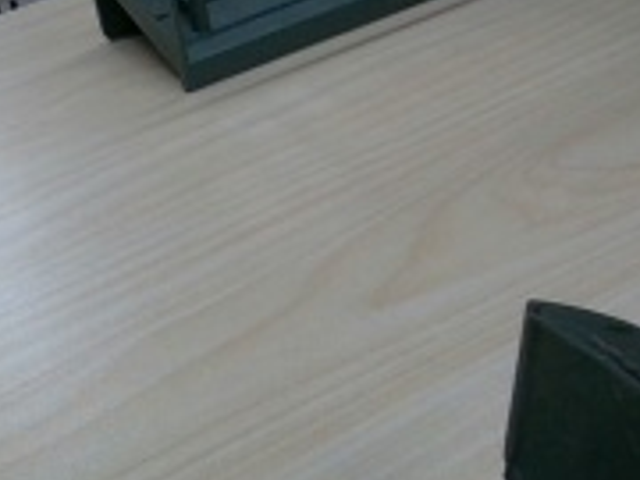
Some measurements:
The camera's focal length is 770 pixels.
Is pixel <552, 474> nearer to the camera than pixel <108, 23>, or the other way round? pixel <552, 474>
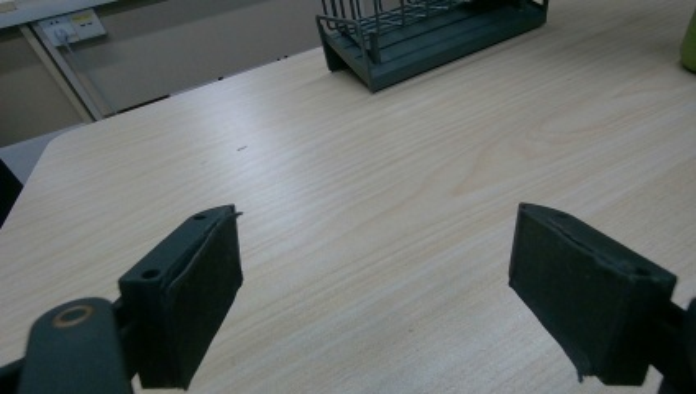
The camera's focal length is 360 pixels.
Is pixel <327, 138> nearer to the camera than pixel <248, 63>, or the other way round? pixel <327, 138>
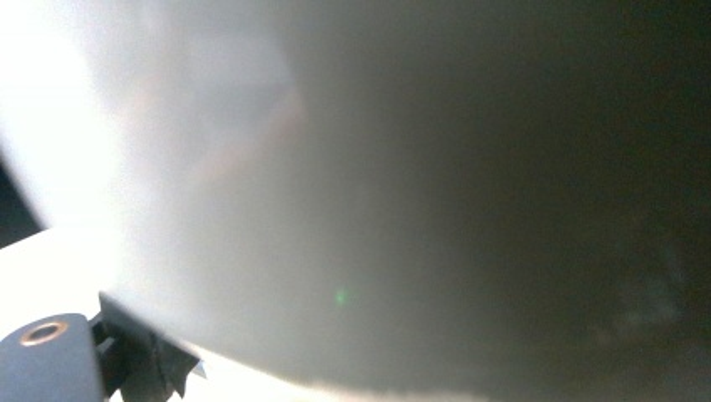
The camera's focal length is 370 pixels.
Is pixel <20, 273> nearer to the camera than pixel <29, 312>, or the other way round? pixel <29, 312>
